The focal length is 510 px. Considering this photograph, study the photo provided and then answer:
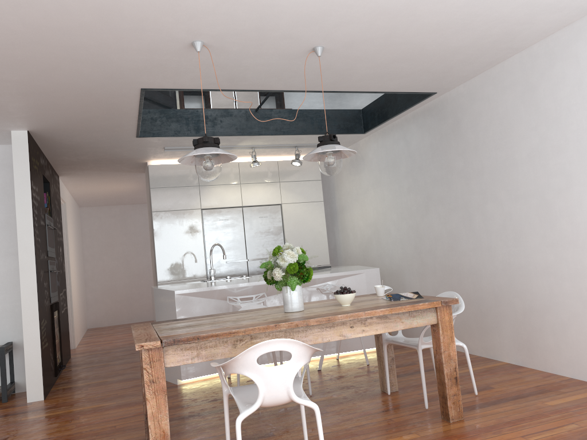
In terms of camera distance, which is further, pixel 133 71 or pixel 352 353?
pixel 352 353

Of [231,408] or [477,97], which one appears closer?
[231,408]

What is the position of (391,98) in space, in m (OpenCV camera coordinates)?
(1.08, -1.34, 5.59)

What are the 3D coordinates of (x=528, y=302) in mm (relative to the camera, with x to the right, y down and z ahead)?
(1890, 665, 4082)

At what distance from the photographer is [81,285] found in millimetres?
9682

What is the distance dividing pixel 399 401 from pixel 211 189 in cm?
411

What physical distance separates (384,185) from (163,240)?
2.91 m

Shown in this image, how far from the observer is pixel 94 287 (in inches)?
414

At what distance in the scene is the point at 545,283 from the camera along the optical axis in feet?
12.8

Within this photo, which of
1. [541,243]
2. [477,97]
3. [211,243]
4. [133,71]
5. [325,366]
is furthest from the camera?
[211,243]

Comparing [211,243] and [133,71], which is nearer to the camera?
[133,71]

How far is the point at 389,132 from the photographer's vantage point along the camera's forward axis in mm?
5956

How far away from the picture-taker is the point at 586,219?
3.52 metres

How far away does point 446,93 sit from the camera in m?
4.90

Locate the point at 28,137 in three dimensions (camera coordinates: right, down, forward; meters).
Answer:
(-2.51, -0.78, 4.82)

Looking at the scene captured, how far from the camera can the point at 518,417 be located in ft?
9.95

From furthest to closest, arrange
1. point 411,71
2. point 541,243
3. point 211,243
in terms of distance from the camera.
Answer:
point 211,243 > point 411,71 > point 541,243

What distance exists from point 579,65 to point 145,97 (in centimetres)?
380

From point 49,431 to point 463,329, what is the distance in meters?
3.65

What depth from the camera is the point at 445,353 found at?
10.1 ft

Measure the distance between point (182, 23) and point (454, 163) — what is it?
2.95 m

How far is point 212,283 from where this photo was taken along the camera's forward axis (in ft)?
16.8

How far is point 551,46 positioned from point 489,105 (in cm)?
73
